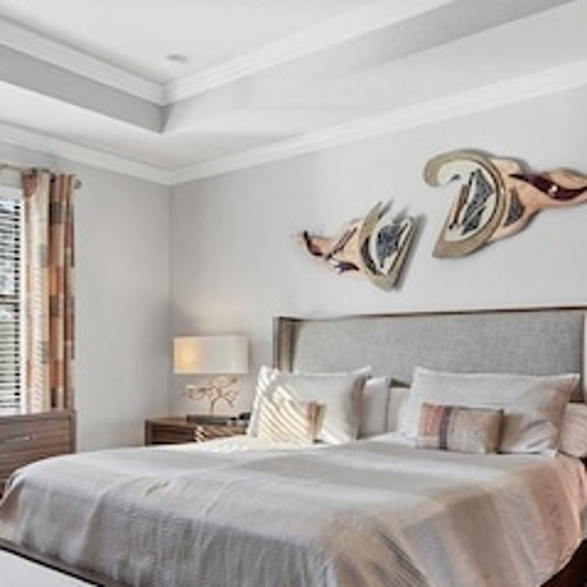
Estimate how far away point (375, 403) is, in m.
3.821
